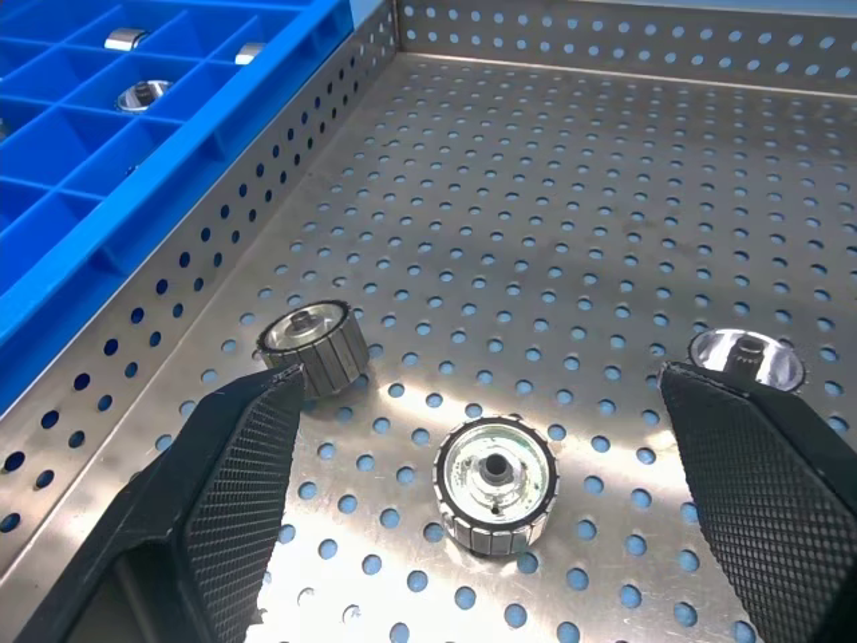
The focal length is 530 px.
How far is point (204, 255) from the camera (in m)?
0.253
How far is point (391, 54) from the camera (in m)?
0.407
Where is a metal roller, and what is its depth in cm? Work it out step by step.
Position in the image: (319, 335)
Endpoints: (295, 310), (335, 391)
Size in pixels = sqrt((335 - 295)^2 + (391 - 310)^2) = 90 px
Actual size ≈ 3.8 cm
Distance = focal length * actual size / size in pixels = 530 * 3.8 / 90 = 22.4 cm
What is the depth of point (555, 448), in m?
0.208
